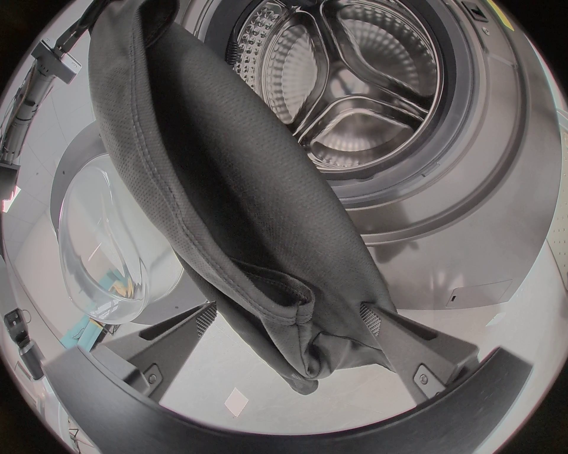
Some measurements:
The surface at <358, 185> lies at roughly 6.5 inches from the camera.
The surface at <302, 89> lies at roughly 12.9 inches from the camera.
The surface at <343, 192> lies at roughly 7.0 inches from the camera.
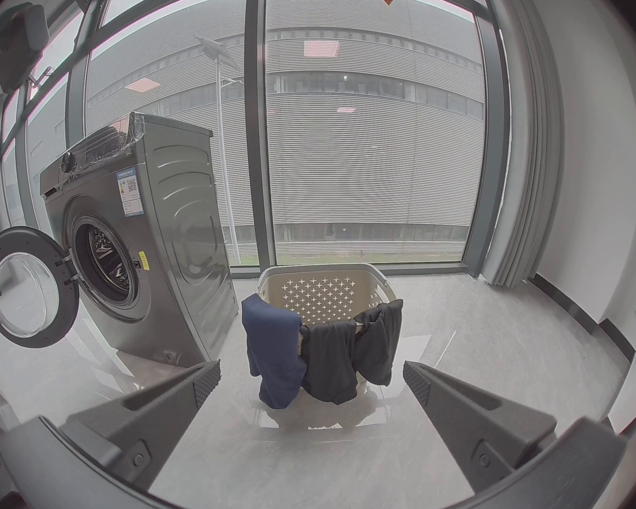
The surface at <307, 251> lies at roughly 50.8 inches from the camera.
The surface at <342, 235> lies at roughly 49.6 inches from the camera.
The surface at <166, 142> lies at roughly 15.5 inches from the camera.
